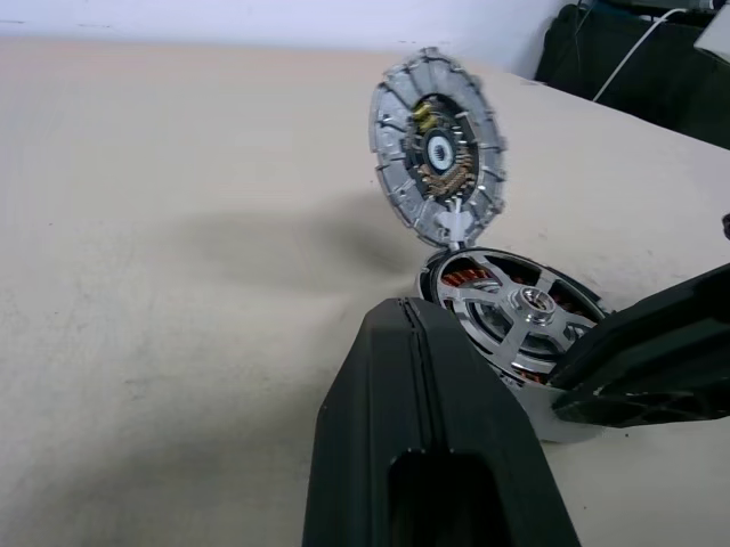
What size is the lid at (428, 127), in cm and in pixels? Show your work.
Real size: about 8.3 cm
Opposite edges: (402, 64), (474, 240)
Size in pixels = sqrt((474 - 402)^2 + (240 - 64)^2) = 190 px
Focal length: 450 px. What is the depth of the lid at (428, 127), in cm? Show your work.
Depth = focal length * real size / size in pixels = 450 * 8.3 / 190 = 19.7 cm
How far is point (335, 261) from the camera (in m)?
0.233
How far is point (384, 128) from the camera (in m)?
0.184
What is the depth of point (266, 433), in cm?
14.8
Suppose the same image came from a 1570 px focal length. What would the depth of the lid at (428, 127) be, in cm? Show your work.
Depth = focal length * real size / size in pixels = 1570 * 8.3 / 190 = 68.6 cm
